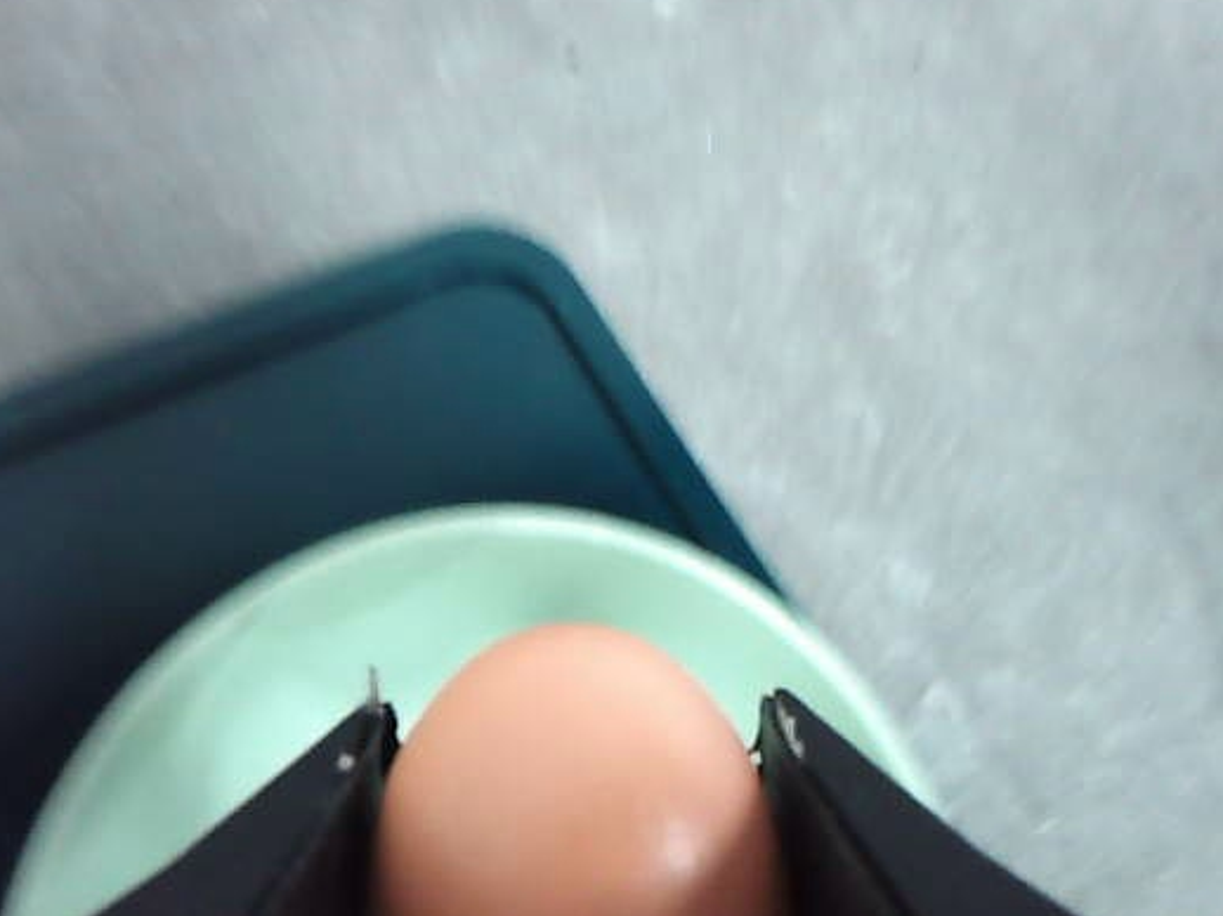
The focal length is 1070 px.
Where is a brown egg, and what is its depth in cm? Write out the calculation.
Location: (579, 886)
Opposite edges: (378, 833), (773, 833)
Span in pixels = 773 − 378 = 395 px
Actual span ≈ 3.9 cm
Distance from the camera = focal length × actual span ÷ span in pixels = 1070 × 3.9 ÷ 395 = 10.6 cm
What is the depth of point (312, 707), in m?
0.19
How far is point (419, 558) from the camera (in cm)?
17.7
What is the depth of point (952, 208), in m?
0.31
